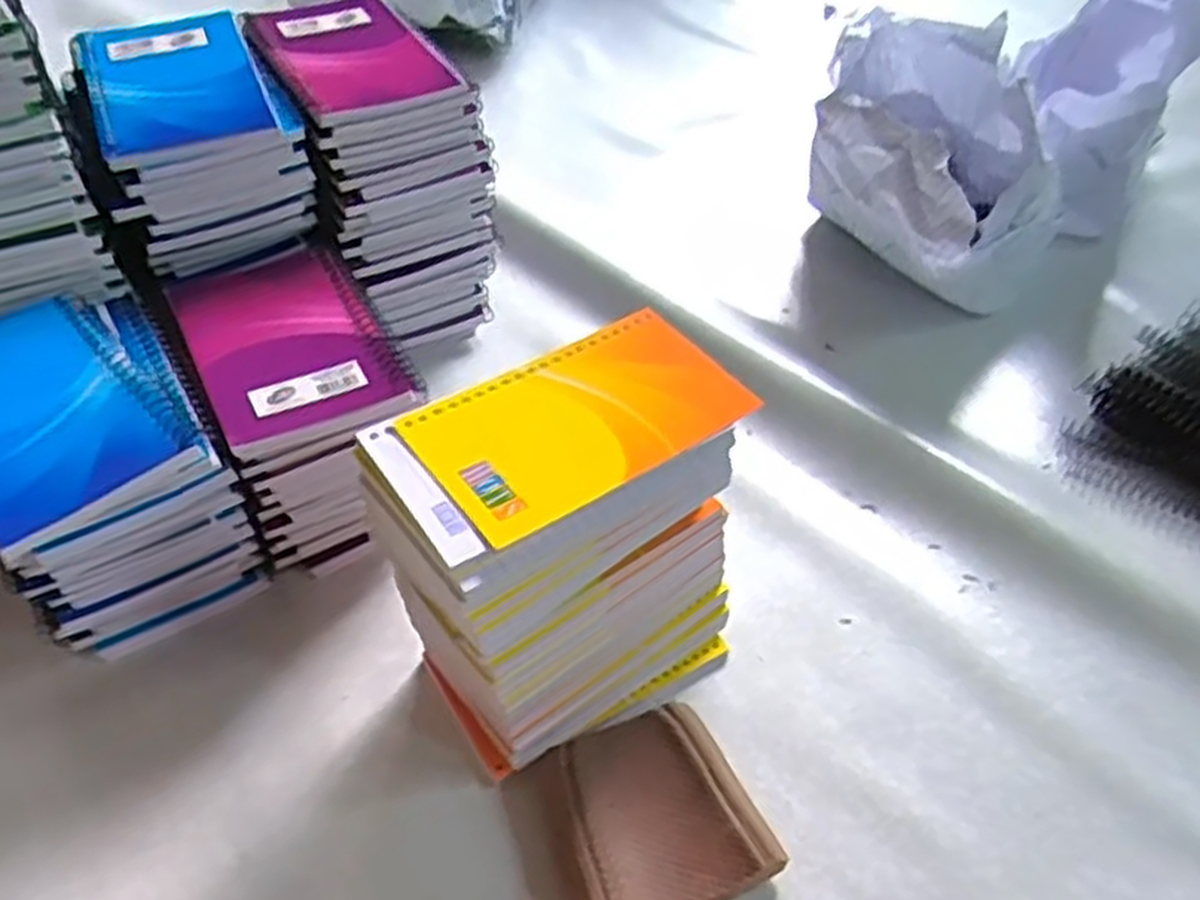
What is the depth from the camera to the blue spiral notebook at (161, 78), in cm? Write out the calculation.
Edge pixels: (88, 100), (256, 64)
Actual size across the view: about 8.9 cm
Size in pixels = sqrt((256 - 88)^2 + (100 - 64)^2) = 172 px
Focal length: about 950 px
Depth = focal length * actual size / size in pixels = 950 * 8.9 / 172 = 49.2 cm
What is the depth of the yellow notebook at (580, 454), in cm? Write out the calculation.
Edge pixels: (412, 535), (715, 361)
Actual size across the view: about 14.2 cm
Size in pixels = sqrt((715 - 412)^2 + (535 - 361)^2) = 349 px
Depth = focal length * actual size / size in pixels = 950 * 14.2 / 349 = 38.7 cm
